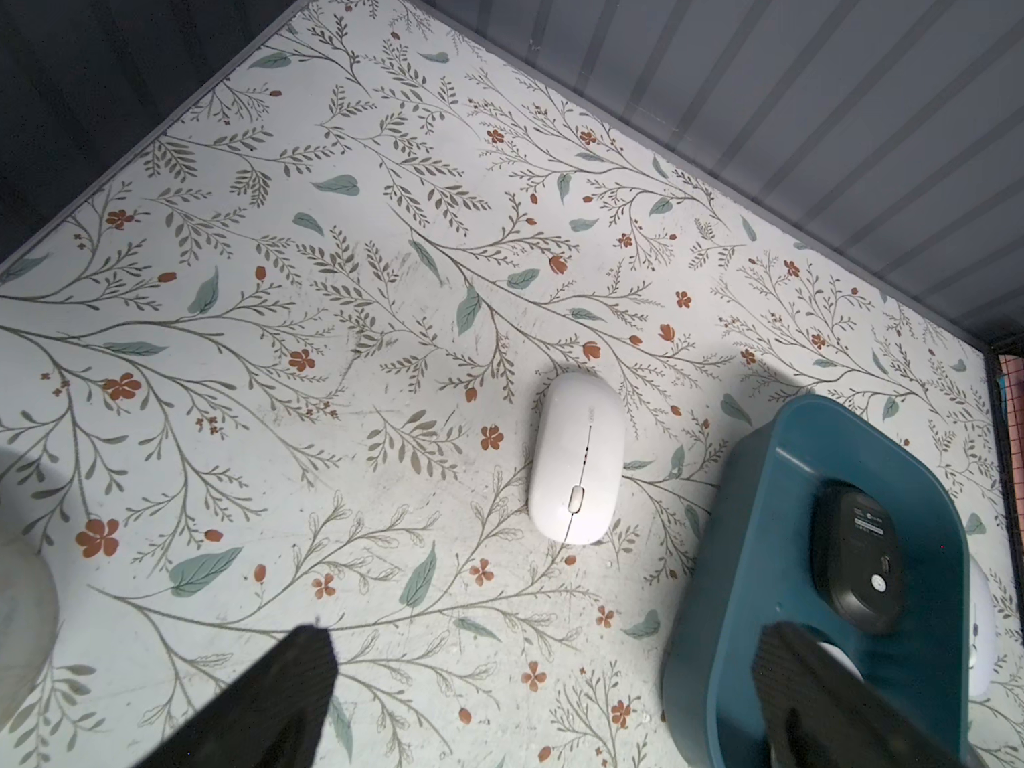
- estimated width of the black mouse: 6.3 cm
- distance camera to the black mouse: 31.6 cm
